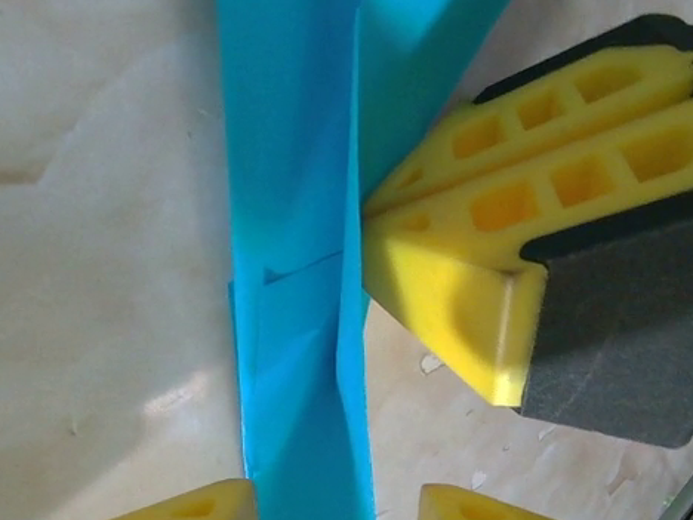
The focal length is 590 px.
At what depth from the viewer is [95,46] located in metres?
0.085

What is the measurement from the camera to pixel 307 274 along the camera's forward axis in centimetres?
11.3

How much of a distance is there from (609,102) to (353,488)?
0.087m

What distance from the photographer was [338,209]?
4.42 inches

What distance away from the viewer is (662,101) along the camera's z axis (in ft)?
0.318

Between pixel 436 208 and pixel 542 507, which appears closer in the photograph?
pixel 436 208

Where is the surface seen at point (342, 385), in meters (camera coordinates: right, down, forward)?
(-0.001, 0.025, 0.113)

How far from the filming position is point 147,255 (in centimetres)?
9.6

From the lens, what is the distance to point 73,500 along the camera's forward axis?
94 millimetres

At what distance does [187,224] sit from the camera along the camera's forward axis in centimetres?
9.9

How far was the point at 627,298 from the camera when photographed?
8.3 cm

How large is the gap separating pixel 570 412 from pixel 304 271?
0.054 meters

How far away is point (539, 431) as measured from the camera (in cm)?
20.4

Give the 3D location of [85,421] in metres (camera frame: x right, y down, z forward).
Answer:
(-0.043, 0.027, 0.093)

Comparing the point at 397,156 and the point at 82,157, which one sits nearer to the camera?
the point at 82,157

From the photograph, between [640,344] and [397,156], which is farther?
[397,156]

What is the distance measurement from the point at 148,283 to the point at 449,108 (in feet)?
0.261

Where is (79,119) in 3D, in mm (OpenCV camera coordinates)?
(-39, -20, 85)

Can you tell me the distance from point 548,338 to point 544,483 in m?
0.153

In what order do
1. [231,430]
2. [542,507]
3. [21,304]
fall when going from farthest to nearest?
[542,507], [231,430], [21,304]

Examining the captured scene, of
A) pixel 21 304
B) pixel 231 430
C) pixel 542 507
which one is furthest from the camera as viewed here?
pixel 542 507

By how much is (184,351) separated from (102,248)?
0.024 metres
